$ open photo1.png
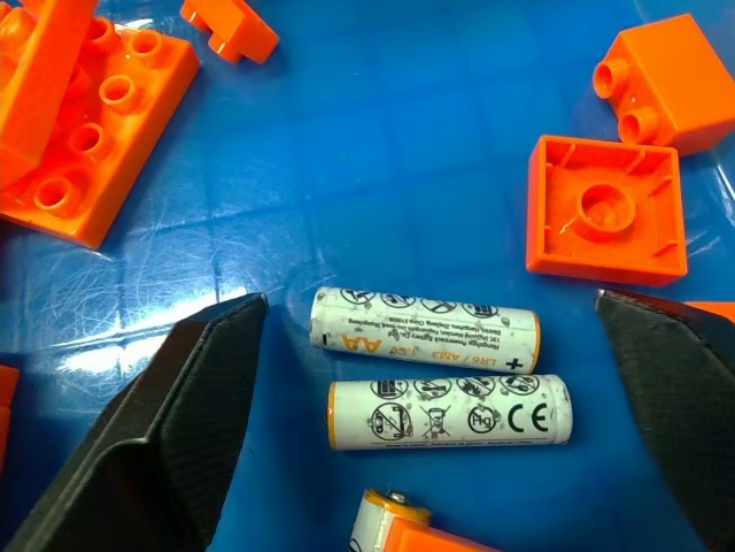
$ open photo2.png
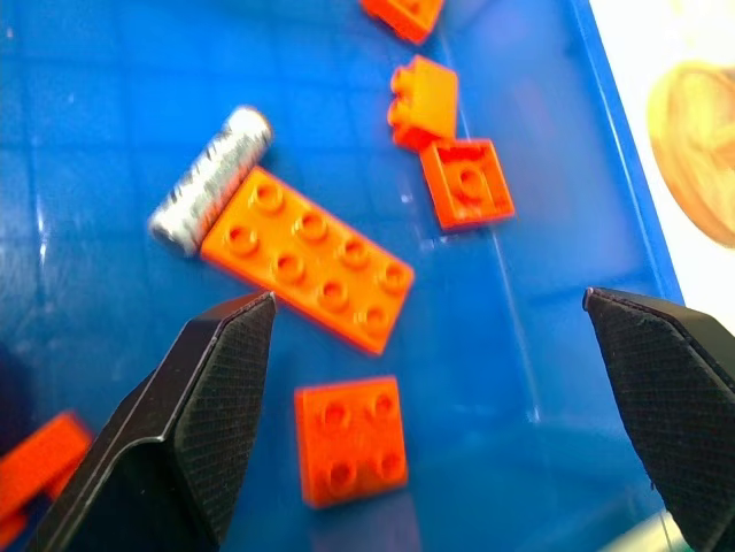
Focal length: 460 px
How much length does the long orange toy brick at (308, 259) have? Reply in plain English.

I'd put the long orange toy brick at (308, 259) at 6.3 centimetres.

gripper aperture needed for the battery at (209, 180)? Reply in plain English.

About 1.4 centimetres, judging by the image.

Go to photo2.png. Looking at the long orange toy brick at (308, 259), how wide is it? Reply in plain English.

Around 3.0 centimetres across.

